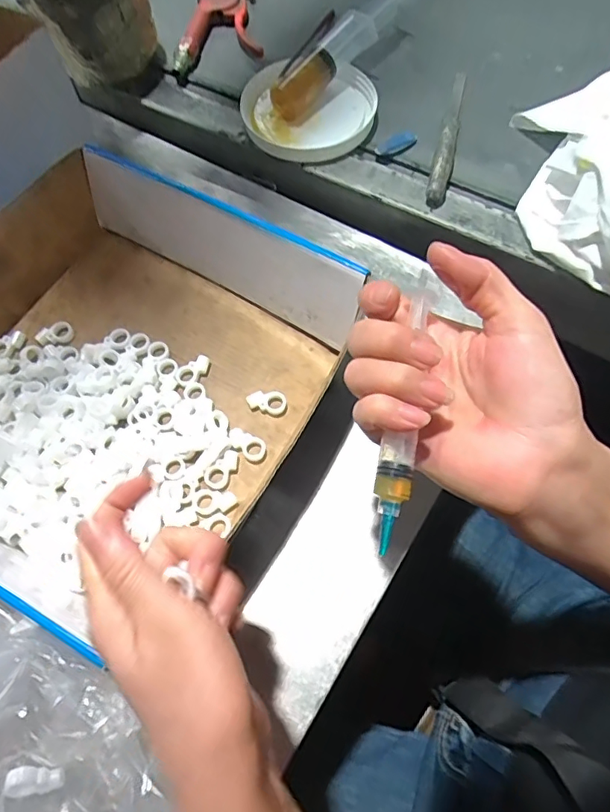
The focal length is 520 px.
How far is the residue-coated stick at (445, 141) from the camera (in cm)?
47.9
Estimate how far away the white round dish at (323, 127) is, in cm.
49.4
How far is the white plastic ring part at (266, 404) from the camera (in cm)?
40.5
